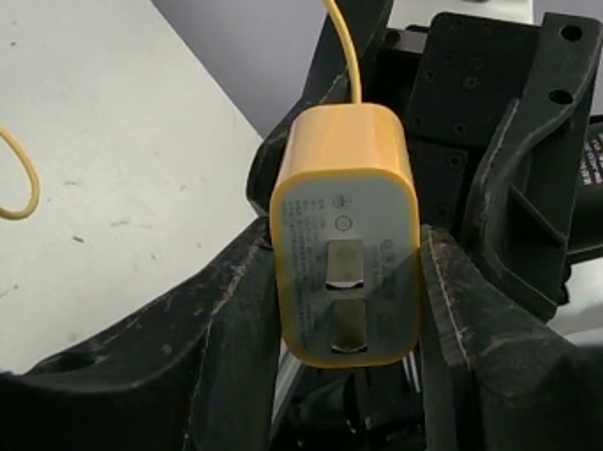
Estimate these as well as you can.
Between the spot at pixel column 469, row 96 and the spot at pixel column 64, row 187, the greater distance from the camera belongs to the spot at pixel column 64, row 187.
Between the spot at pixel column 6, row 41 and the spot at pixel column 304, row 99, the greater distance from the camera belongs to the spot at pixel column 6, row 41.
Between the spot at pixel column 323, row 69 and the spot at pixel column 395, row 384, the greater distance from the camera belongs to the spot at pixel column 395, row 384.
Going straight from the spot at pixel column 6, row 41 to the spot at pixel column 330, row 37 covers 397 millimeters.
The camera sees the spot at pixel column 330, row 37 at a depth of 234 millimeters.
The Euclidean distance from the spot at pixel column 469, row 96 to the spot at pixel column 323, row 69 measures 52 millimeters.
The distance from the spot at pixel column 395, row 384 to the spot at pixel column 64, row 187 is 279 millimeters.
